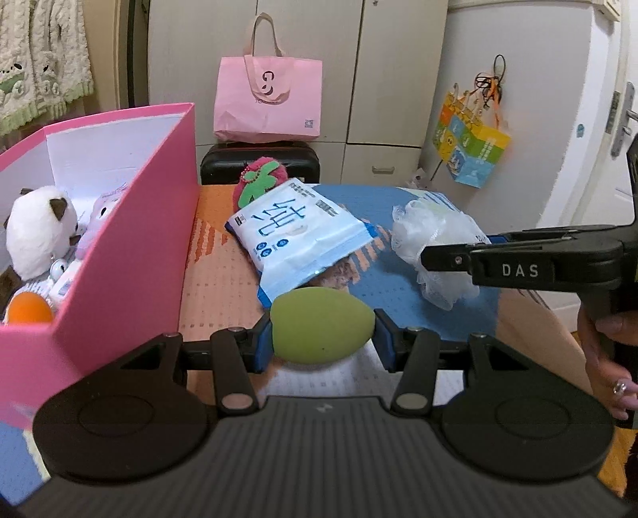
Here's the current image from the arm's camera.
Query: Order the surface at [133, 265] and the green sponge by distance to the camera: which is closest? Answer 'not visible' if you can't see it.
Result: The surface at [133, 265].
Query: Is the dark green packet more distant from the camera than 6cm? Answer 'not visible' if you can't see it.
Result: not visible
